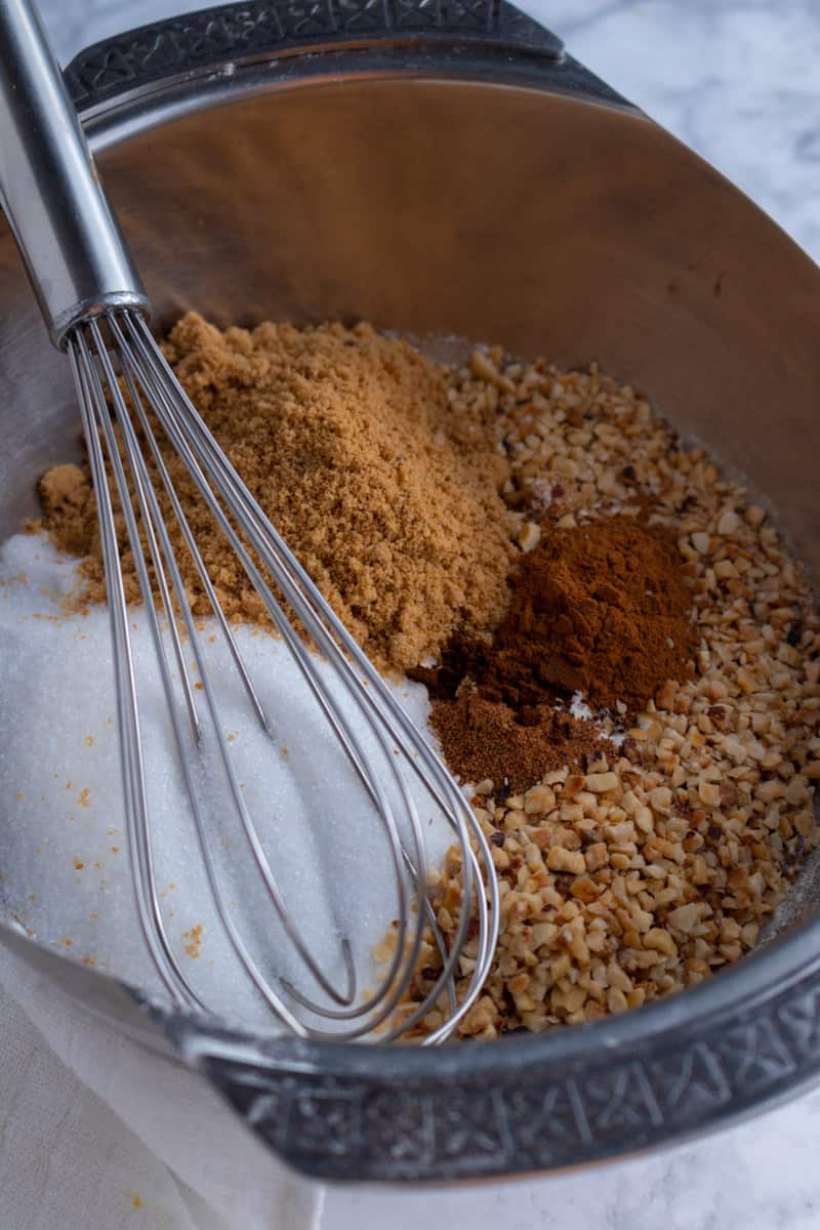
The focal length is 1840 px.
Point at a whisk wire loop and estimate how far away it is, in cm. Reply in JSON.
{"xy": [398, 739], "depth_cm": 32.7}
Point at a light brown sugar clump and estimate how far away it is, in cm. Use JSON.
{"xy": [336, 484], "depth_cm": 36.3}
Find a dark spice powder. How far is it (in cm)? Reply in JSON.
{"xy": [566, 650], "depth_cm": 36.3}
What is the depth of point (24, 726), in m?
0.351
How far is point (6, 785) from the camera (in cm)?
34.7
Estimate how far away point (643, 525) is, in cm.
39.2
